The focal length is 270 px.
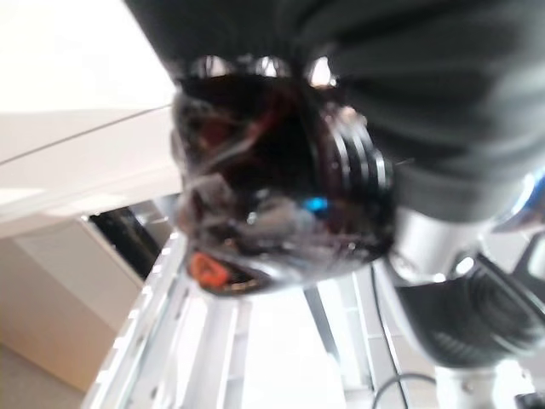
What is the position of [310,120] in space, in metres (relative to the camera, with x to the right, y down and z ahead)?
(0.008, -0.024, 0.066)

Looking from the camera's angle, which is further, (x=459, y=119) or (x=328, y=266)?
(x=328, y=266)

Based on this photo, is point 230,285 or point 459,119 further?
point 230,285

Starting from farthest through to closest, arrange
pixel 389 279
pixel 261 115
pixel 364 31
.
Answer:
pixel 389 279
pixel 261 115
pixel 364 31

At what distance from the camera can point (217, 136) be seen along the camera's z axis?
0.067m

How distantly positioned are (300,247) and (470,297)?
9.8cm

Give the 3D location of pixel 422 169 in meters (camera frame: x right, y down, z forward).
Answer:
(0.033, -0.012, 0.062)

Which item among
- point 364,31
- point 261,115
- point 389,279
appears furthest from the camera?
point 389,279

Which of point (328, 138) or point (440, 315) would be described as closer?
point (328, 138)

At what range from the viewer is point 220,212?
70 mm

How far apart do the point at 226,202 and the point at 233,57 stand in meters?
0.034

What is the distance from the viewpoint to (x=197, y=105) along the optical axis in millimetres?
67

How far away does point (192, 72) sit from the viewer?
6.5 cm

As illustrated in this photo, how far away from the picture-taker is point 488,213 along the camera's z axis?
0.065 meters

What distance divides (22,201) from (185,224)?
277 mm

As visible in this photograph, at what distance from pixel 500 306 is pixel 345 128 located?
108 mm

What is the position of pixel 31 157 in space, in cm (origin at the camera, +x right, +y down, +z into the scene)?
(-20.8, -5.3, 22.4)

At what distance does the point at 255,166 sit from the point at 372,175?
36 millimetres

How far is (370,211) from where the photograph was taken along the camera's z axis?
0.080 m

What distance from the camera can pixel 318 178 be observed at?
7.1 cm

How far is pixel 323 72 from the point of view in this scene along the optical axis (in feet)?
0.218

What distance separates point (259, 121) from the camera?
0.065 meters

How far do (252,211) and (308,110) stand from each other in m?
0.029
